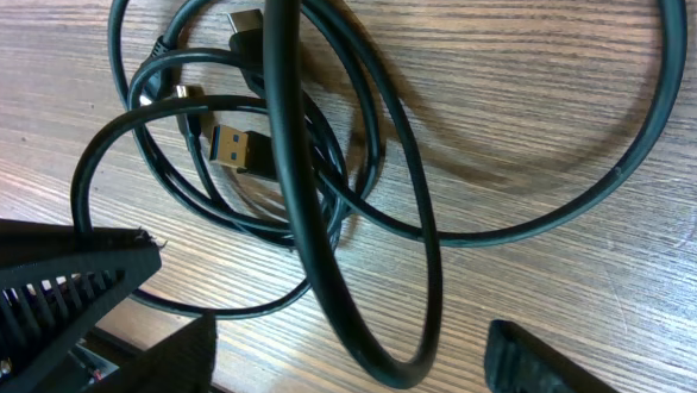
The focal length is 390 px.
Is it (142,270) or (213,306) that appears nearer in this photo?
(142,270)

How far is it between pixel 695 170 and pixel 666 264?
0.039m

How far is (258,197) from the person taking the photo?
0.223 metres

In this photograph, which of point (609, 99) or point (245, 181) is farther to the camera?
point (245, 181)

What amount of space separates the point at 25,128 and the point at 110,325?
0.837ft

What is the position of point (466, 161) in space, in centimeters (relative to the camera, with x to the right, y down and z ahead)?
(4.8, -1.4, 15.6)

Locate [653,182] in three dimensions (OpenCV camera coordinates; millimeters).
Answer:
(105, -5, 129)

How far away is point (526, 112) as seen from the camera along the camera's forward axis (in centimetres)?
13.6

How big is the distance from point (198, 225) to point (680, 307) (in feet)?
0.861

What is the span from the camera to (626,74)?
0.118m

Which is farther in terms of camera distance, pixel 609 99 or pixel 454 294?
pixel 454 294

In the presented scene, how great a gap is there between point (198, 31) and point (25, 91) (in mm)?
185

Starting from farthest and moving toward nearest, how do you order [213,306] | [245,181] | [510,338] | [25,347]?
[213,306] → [245,181] → [25,347] → [510,338]

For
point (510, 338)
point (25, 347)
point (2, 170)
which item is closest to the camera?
point (510, 338)

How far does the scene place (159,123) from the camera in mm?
230

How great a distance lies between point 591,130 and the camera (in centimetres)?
13.0

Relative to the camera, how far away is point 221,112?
20.2 cm

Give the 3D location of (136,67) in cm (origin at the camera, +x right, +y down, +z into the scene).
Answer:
(-11.8, -7.2, 21.5)

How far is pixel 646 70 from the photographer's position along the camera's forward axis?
0.378ft

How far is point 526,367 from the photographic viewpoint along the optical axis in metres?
0.076

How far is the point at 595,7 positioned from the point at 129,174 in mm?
280

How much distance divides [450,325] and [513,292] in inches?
1.71

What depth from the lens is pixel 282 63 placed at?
6.4cm
